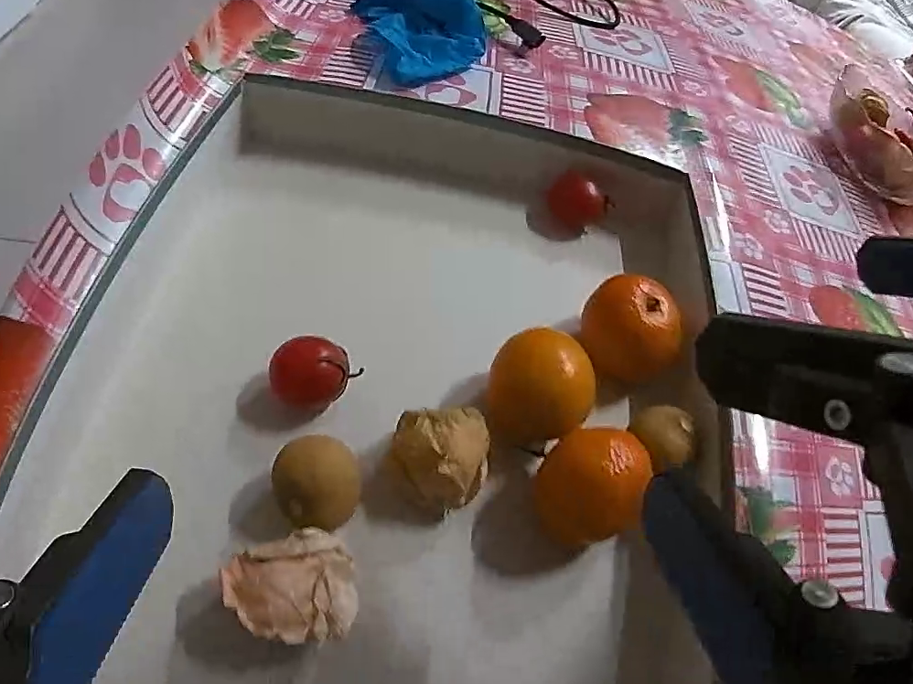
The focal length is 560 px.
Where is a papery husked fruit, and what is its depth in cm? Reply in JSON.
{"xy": [439, 458], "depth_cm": 15.2}
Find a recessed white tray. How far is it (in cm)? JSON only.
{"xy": [327, 201], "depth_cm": 23.6}
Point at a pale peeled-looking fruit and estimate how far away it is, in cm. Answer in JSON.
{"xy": [291, 587], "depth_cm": 12.7}
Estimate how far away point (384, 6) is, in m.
0.334
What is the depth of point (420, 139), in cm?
24.1
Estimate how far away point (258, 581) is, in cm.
12.7
